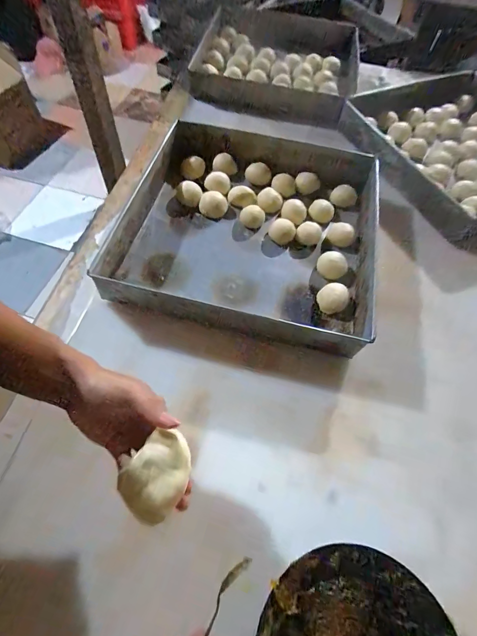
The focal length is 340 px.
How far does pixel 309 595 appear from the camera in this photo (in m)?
0.35

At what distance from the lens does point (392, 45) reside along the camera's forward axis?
1.16 meters

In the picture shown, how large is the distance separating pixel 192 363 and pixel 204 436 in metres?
0.10

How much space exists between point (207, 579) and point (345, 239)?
0.55 meters

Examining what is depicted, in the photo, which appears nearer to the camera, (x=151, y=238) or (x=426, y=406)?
(x=426, y=406)

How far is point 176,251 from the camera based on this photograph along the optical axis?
598 mm

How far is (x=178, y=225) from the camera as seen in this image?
2.076 ft

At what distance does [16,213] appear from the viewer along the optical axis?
77.00 inches

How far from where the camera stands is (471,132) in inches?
33.89

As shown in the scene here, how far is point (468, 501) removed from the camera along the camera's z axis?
48.6cm

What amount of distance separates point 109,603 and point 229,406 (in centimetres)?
24.6

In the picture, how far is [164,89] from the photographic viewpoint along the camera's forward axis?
2.09m

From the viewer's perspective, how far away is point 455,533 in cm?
45.9

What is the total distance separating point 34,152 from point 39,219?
0.56m

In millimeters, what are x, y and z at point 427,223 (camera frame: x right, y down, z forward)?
(399, -200, 713)

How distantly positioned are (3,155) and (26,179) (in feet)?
1.05

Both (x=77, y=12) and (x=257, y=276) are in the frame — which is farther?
(x=77, y=12)

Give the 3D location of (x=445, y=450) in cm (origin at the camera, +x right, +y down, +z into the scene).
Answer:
(29.9, 19.1, 50.0)

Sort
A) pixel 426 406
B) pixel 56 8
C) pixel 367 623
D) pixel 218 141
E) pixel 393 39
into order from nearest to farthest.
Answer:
1. pixel 367 623
2. pixel 426 406
3. pixel 218 141
4. pixel 393 39
5. pixel 56 8

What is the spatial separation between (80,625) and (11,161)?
262.6 centimetres

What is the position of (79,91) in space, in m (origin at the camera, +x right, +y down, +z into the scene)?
(-0.704, -1.006, 1.445)

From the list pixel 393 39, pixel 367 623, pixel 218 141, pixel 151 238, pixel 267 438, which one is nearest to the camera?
pixel 367 623
